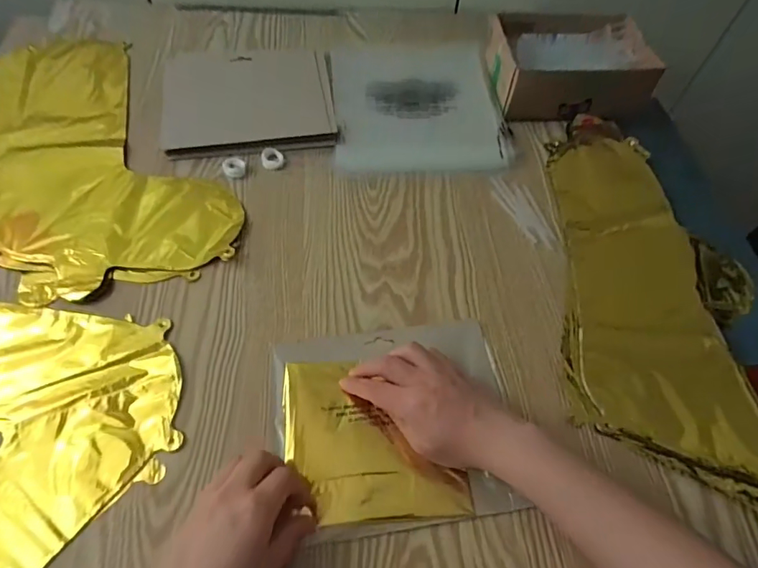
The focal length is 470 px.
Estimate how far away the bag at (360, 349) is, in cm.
38.9
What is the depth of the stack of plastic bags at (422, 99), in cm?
60.1
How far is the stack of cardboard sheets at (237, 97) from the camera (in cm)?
57.9
